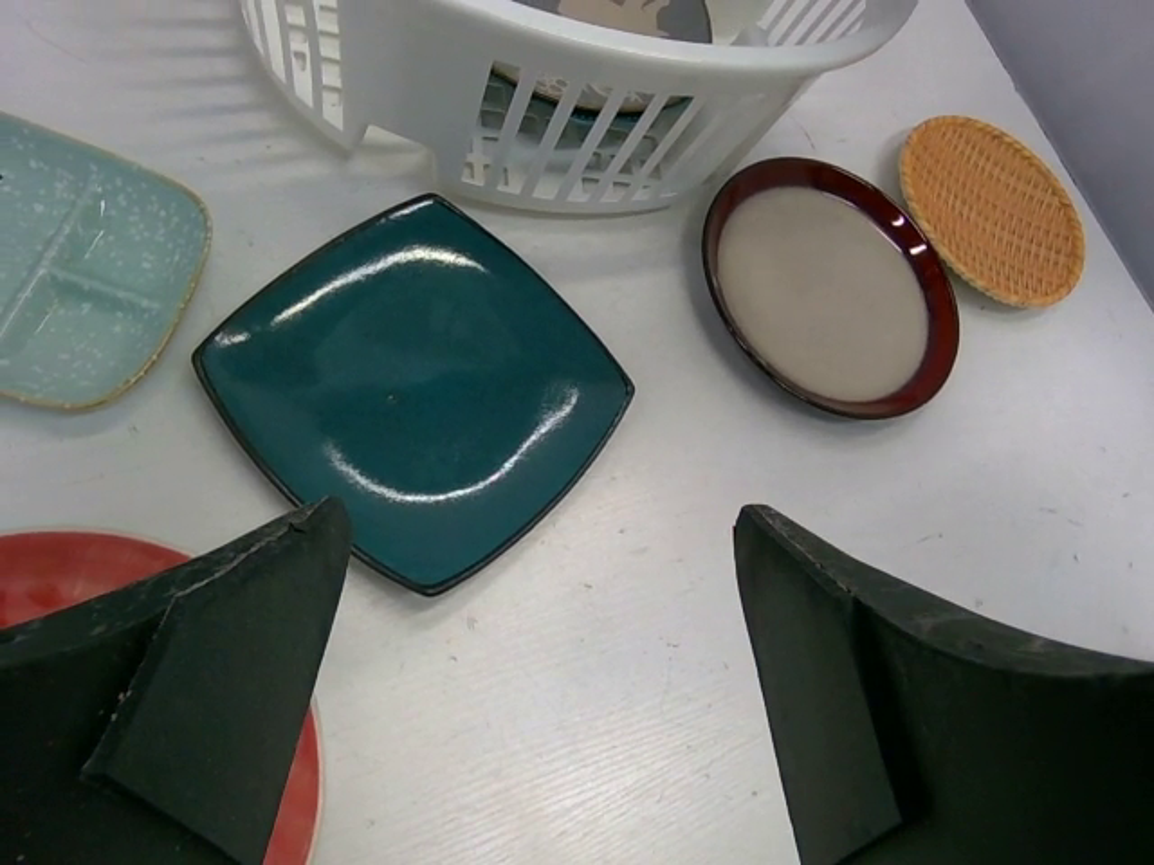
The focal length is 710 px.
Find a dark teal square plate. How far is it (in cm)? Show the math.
Position in the image: (412, 382)
Opposite edges: (299, 263), (538, 521)
Apparent size = √((538 − 299)² + (521 − 263)²) = 352 px
Real size ≈ 18.5 cm
Distance = focal length × real size ÷ apparent size = 710 × 18.5 ÷ 352 = 37.3 cm
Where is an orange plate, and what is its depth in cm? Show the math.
Position in the image: (992, 206)
Opposite edges: (919, 122), (1065, 297)
Apparent size = √((1065 − 919)² + (297 − 122)²) = 228 px
Real size ≈ 17.9 cm
Distance = focal length × real size ÷ apparent size = 710 × 17.9 ÷ 228 = 55.7 cm
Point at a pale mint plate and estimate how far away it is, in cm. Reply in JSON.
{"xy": [82, 262], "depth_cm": 34.9}
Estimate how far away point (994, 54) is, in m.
0.665
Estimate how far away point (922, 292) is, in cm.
52.2
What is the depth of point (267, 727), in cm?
11.3
